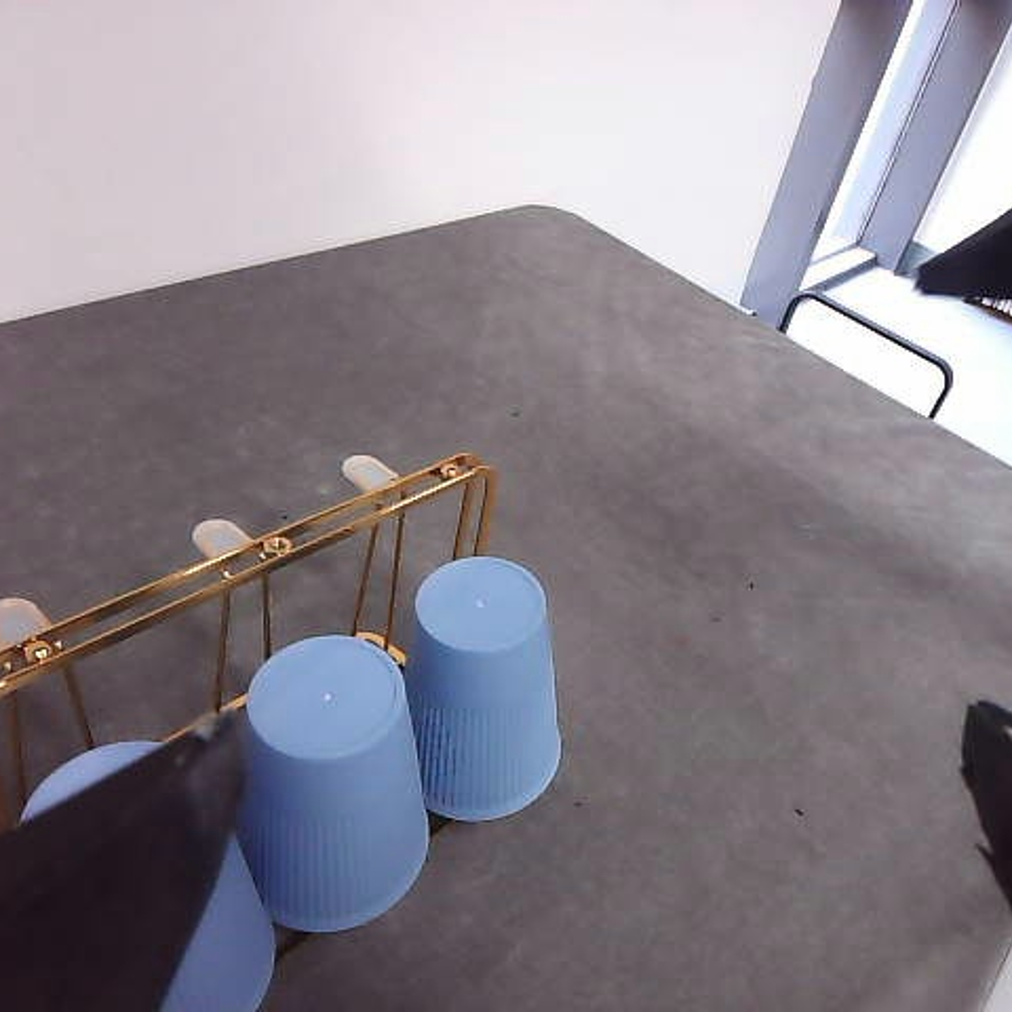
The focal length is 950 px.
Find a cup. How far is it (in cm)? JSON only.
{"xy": [479, 663], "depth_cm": 40.2}
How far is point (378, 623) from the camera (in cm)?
59.3
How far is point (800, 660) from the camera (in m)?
0.66
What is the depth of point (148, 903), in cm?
10.1
